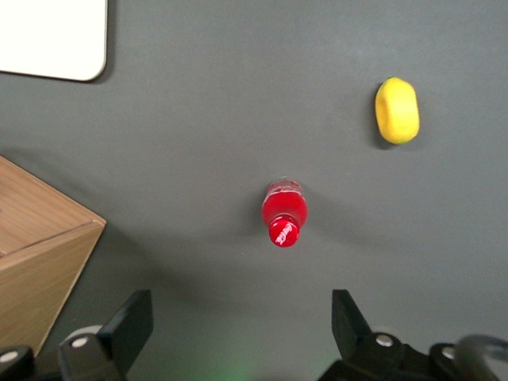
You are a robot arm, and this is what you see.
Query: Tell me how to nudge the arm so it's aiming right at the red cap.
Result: 3 centimeters to the right; 0 centimeters up.
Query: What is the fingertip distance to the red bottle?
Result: Approx. 17 centimeters.
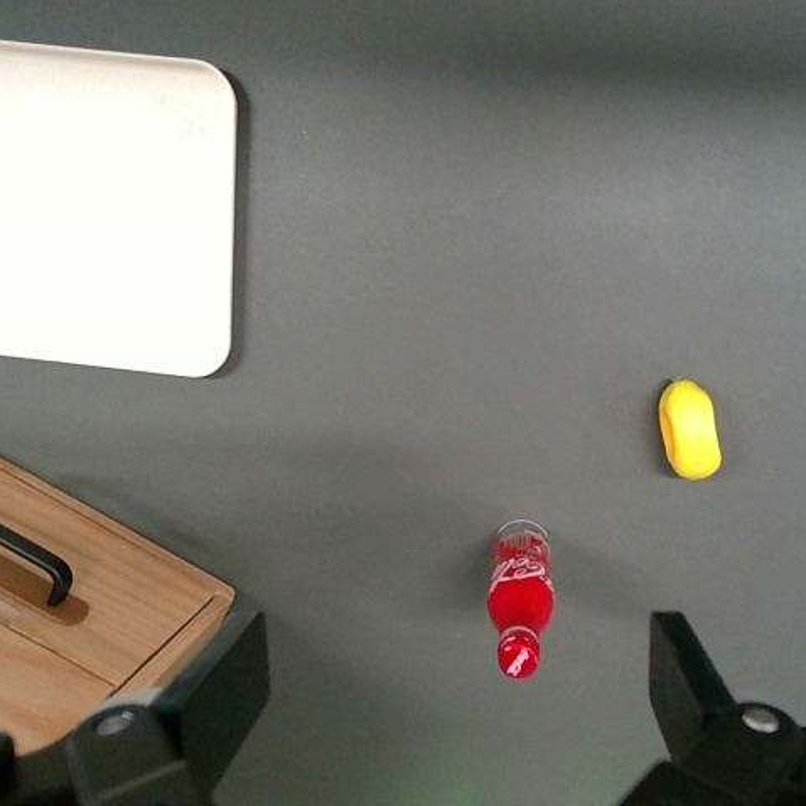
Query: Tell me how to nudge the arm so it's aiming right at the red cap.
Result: 3 centimeters to the right; 14 centimeters down.
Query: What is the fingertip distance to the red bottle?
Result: Approx. 34 centimeters.
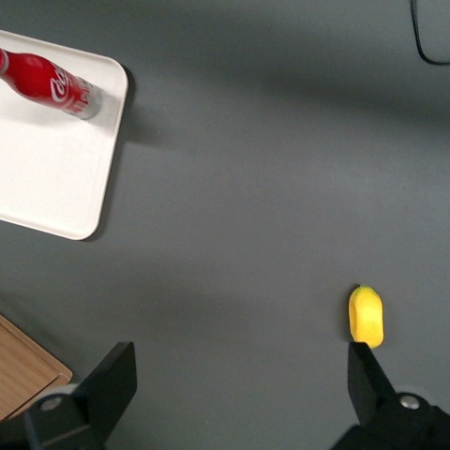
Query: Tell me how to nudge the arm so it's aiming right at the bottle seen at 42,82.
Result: 24 centimeters to the left; 18 centimeters up.
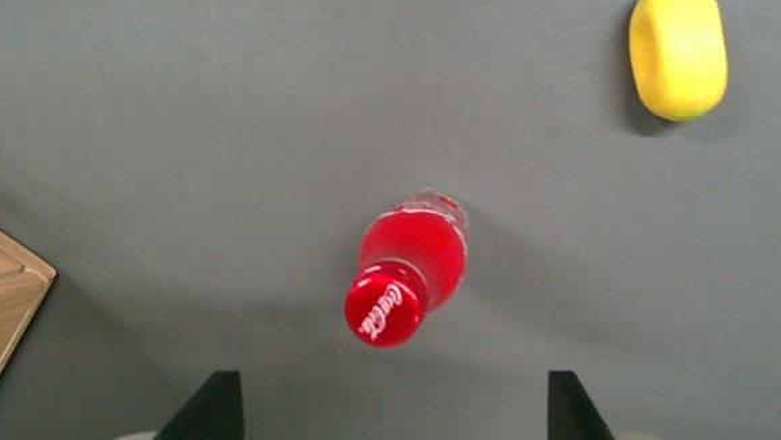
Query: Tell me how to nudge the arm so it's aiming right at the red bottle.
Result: 1 centimeter to the right; 3 centimeters up.
